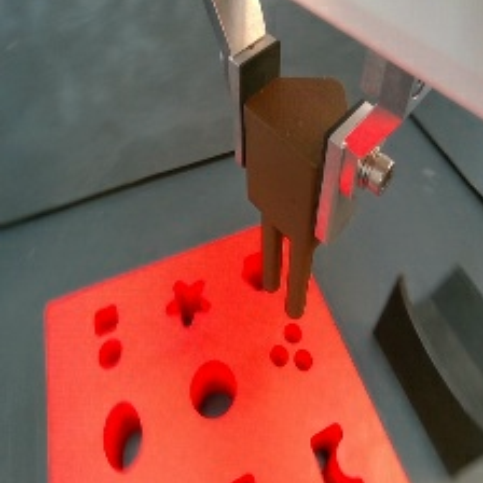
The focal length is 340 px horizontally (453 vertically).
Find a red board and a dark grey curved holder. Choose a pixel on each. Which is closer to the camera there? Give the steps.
Red board: at (160, 352), depth ≈ 27.5 cm
Dark grey curved holder: at (462, 374), depth ≈ 33.1 cm
Comparison: 27.5 < 33.1
Closer: red board
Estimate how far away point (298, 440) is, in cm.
24.9
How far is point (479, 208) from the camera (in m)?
0.457
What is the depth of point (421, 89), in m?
0.092
